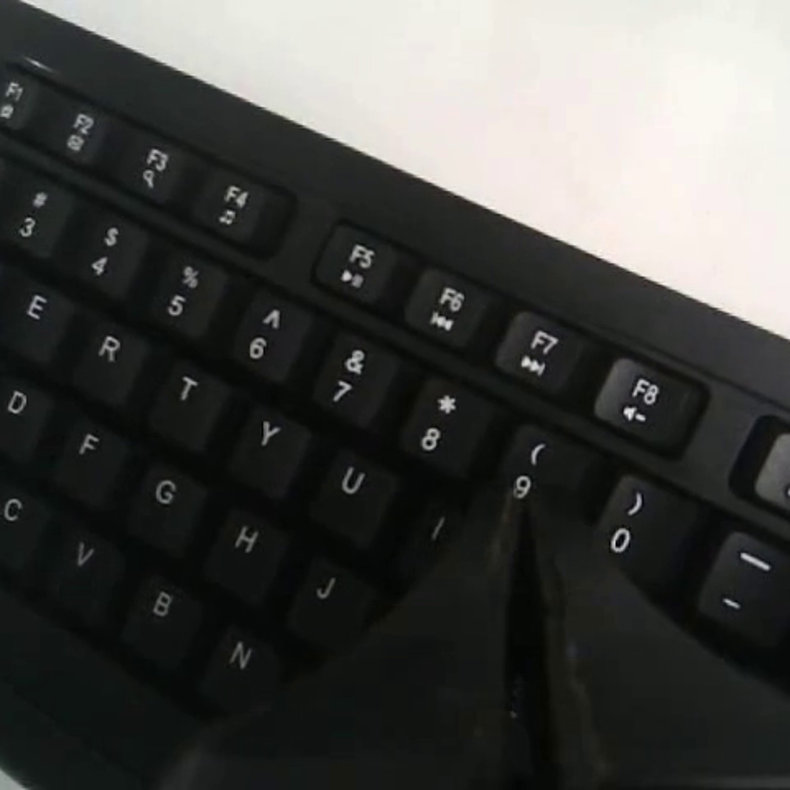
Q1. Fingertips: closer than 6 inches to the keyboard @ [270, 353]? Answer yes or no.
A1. Yes

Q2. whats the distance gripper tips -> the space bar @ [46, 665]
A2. Estimated at 4.2 inches.

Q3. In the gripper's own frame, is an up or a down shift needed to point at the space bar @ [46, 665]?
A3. The gripper should go down.

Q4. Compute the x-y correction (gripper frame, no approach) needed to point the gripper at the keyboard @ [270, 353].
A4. It's 1.8 inches to the left and 0.8 inches up.

